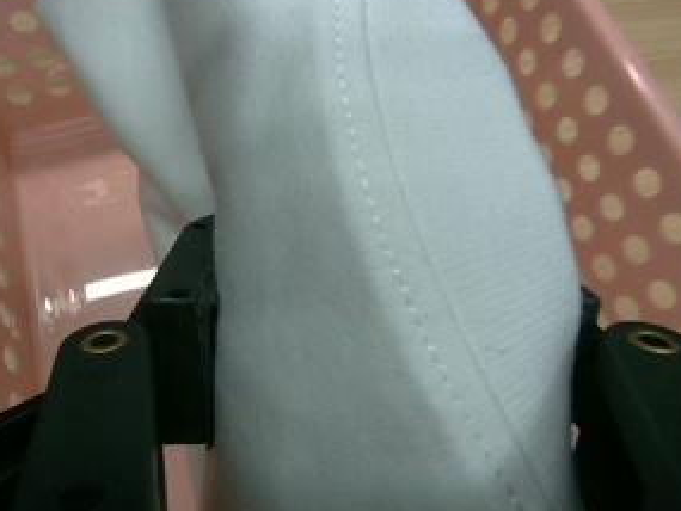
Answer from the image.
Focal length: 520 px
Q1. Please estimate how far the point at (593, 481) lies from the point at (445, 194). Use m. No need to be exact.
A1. 0.04

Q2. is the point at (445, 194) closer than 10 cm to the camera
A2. yes

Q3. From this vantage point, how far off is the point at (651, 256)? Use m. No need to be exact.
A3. 0.16

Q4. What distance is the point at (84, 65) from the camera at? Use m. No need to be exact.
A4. 0.10

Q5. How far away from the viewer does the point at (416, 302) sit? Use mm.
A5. 67

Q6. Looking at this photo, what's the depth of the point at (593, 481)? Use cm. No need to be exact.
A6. 7

